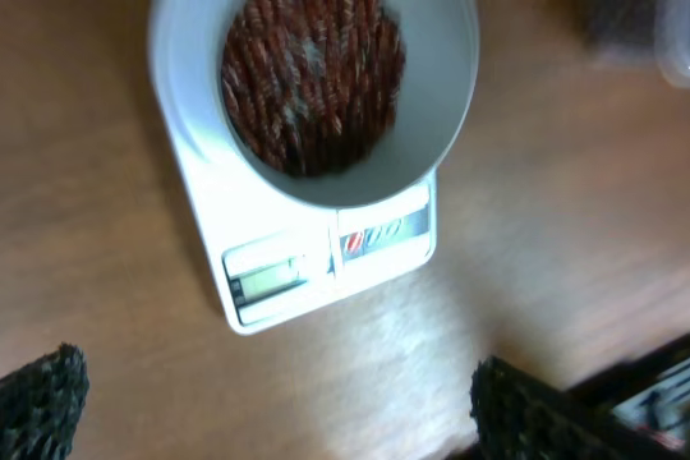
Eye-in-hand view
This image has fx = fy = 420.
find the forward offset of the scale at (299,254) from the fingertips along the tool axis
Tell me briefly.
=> 15.1 centimetres.
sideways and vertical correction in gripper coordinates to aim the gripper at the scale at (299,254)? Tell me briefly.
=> It's 0.8 centimetres to the right and 5.3 centimetres down.
